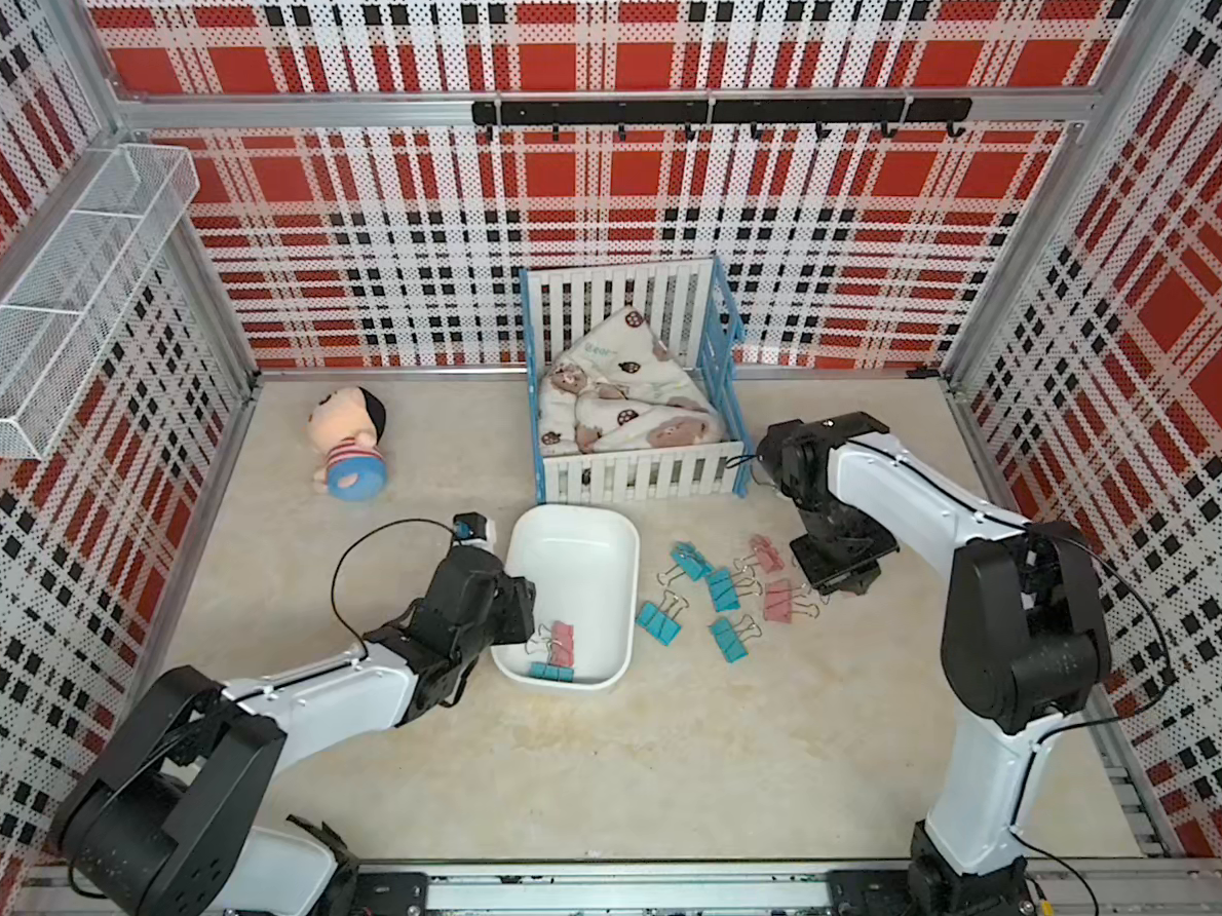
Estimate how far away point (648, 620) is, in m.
0.948
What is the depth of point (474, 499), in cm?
107.5
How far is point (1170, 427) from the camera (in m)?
0.843
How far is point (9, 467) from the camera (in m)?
0.762
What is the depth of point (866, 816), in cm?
81.4
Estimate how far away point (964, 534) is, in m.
0.542
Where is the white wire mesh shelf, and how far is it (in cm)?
(8, 394), 69.6 cm
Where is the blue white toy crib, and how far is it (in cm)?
(637, 392), 117.5 cm
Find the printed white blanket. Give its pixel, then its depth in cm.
(618, 389), 118.5 cm
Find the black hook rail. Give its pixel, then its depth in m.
(891, 116), 0.899 m
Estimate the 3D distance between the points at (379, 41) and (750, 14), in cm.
42.5
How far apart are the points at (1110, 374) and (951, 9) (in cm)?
47.8
